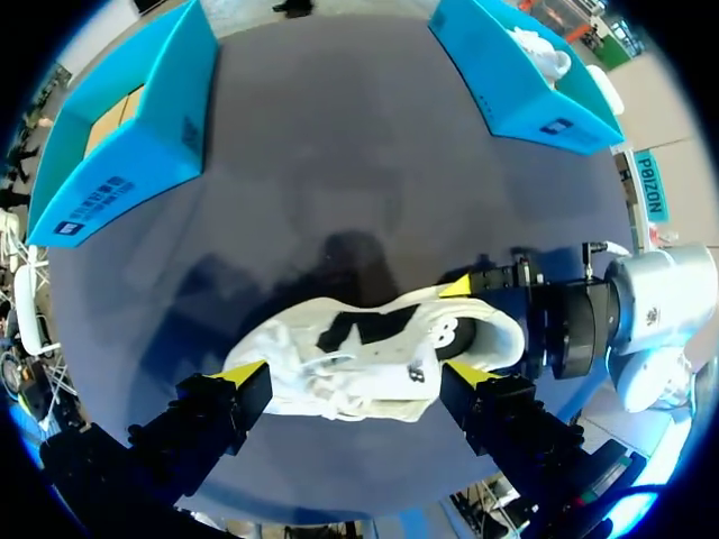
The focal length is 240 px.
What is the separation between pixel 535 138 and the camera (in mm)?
269

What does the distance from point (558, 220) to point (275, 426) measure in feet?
1.789

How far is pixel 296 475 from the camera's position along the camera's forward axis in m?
0.259

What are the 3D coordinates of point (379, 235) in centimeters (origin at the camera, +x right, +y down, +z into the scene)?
(2.4, -4.4, 26.0)

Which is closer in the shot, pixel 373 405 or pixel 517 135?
pixel 373 405

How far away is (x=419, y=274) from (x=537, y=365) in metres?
0.169

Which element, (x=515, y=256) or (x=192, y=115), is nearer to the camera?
(x=192, y=115)

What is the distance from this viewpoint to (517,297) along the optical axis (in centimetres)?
20.6

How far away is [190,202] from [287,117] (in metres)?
0.161

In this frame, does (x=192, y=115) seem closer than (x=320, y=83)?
Yes

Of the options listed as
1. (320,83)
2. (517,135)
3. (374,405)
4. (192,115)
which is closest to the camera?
(374,405)

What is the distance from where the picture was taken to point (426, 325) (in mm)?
179

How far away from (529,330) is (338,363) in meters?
0.186

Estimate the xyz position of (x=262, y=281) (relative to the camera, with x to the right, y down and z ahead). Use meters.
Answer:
(-0.105, 0.007, 0.247)

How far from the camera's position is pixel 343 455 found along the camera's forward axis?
266mm

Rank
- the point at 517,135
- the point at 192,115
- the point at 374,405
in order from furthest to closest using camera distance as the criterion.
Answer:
the point at 517,135, the point at 192,115, the point at 374,405

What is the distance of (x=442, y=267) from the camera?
27.0 centimetres

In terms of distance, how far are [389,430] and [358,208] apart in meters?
0.289

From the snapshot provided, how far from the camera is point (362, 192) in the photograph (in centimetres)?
25.6

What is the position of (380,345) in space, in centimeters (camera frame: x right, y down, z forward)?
(1.7, 5.2, 17.1)

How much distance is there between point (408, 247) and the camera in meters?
0.264

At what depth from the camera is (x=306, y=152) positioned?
0.809 feet

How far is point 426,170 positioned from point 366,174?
0.076 metres
